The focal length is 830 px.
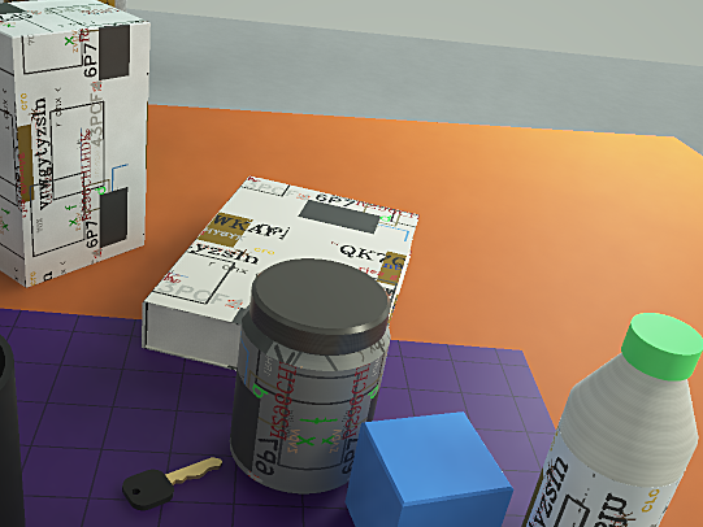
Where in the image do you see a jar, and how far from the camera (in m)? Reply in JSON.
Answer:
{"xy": [307, 373], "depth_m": 0.376}

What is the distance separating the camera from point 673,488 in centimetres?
34.3

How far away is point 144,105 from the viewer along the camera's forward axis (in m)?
0.566

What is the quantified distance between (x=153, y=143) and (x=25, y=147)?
0.937 feet

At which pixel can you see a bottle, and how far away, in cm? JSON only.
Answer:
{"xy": [611, 473], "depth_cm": 33.4}

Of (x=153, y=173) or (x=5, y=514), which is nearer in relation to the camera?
(x=5, y=514)

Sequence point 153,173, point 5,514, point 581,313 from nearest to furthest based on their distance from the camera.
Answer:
point 5,514 → point 581,313 → point 153,173

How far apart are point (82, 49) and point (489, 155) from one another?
1.648 feet

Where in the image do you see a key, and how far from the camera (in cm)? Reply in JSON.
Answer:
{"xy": [161, 484], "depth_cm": 40.8}

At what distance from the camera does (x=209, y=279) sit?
524 millimetres

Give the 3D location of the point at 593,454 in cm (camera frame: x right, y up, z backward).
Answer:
(10.0, -7.9, -33.7)

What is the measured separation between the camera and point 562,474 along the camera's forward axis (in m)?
0.353

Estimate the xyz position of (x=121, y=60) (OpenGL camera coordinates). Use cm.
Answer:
(-14.4, 12.8, -53.6)

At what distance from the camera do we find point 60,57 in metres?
0.500

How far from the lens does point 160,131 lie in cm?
81.5

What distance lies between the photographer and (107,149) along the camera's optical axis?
556mm

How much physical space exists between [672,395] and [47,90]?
38.6 cm

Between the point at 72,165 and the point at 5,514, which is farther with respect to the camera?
the point at 72,165

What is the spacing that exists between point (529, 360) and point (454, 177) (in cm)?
31.0

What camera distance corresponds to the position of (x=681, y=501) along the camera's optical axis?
1.510ft
